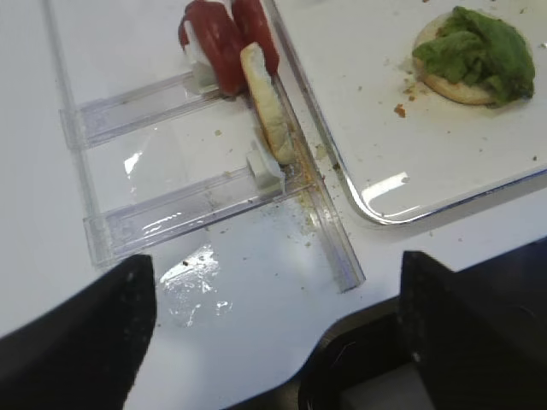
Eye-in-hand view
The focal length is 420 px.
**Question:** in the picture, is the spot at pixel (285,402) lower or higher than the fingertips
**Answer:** lower

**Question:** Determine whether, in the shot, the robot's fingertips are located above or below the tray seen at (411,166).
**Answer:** below

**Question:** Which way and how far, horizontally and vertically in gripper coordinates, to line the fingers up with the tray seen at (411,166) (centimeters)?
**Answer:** right by 11.0, down by 3.8

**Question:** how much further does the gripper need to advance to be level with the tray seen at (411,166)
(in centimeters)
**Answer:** 21.2

